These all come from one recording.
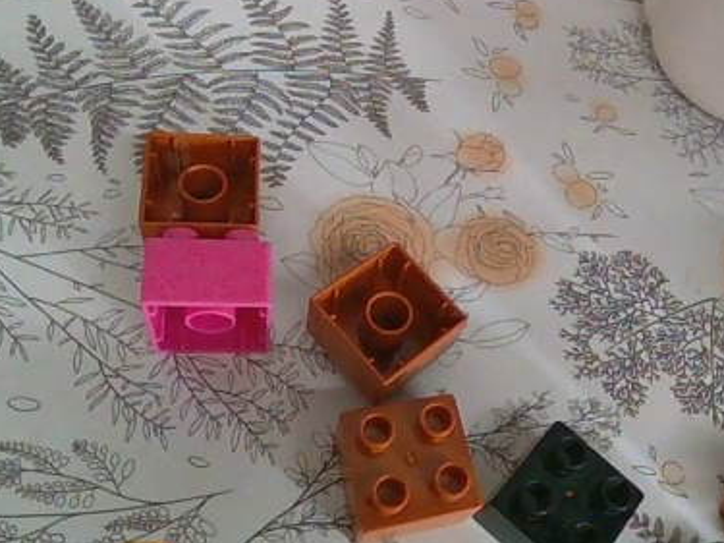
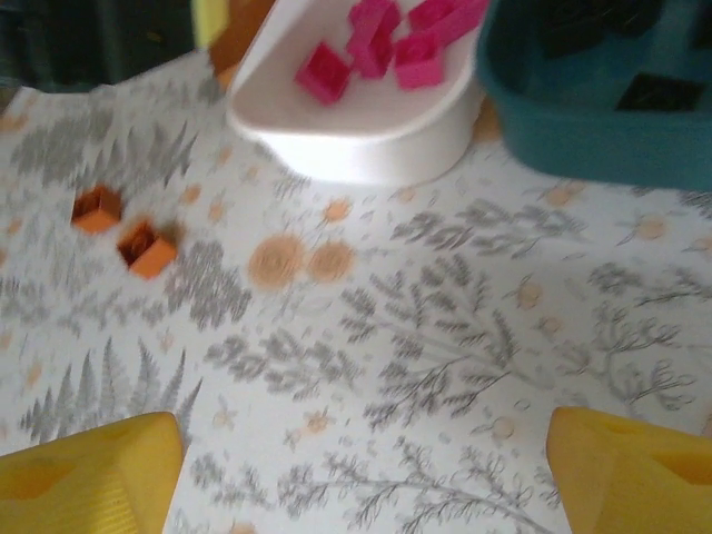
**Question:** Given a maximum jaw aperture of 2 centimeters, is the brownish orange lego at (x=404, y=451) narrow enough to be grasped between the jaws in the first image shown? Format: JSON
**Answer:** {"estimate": false}

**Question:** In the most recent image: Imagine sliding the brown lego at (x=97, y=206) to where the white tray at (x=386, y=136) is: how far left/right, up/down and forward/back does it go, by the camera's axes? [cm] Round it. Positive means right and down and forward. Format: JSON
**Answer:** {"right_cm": 23, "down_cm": -2, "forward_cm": -14}

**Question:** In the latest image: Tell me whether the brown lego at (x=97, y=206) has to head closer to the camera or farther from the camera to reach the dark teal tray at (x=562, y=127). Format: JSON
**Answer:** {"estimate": "closer"}

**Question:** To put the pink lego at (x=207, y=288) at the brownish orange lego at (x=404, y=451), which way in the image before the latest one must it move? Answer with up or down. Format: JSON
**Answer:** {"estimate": "down"}

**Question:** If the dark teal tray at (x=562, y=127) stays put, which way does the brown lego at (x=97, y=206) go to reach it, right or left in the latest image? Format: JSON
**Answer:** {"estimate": "right"}

